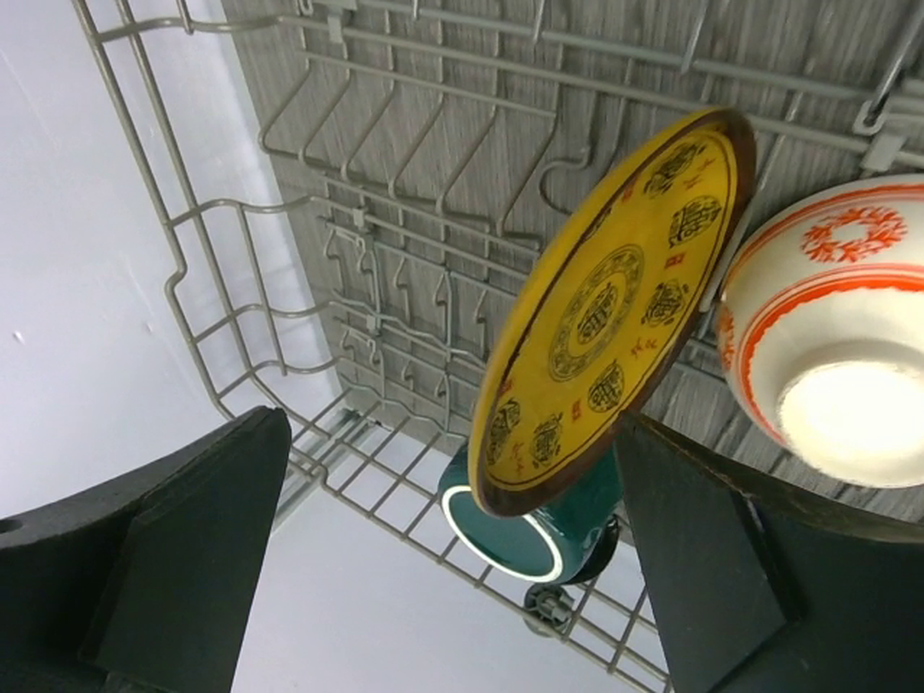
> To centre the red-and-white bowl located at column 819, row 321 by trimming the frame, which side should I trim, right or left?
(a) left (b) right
a
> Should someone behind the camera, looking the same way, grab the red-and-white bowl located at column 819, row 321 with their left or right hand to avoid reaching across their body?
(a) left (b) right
b
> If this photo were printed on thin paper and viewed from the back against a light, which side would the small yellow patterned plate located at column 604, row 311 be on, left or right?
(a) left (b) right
a
